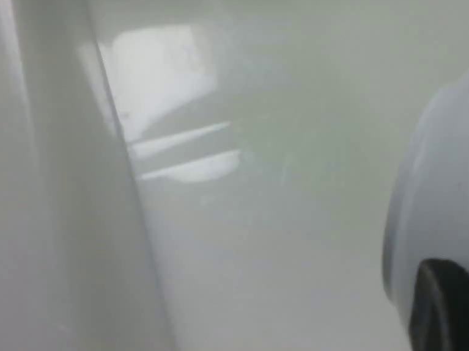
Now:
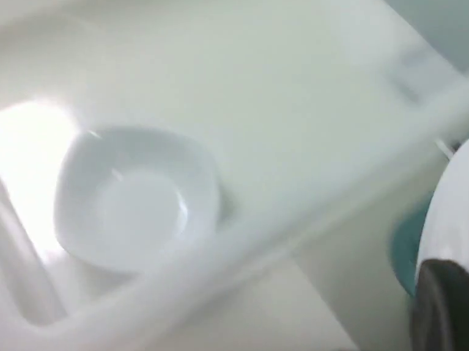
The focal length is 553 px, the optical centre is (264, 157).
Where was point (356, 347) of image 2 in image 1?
out of view
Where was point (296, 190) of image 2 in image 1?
out of view
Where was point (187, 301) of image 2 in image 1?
out of view
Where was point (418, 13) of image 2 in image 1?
out of view
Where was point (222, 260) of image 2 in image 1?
out of view
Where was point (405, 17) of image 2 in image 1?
out of view
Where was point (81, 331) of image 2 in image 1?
out of view
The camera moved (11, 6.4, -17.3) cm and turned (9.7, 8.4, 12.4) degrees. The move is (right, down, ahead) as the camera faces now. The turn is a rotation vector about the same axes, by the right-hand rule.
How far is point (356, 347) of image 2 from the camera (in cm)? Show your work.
Same point in image 1: out of view, so can't triangulate
Depth ~ 41.6 cm
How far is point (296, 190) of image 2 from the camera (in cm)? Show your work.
Same point in image 1: out of view, so can't triangulate
Depth ~ 31.8 cm
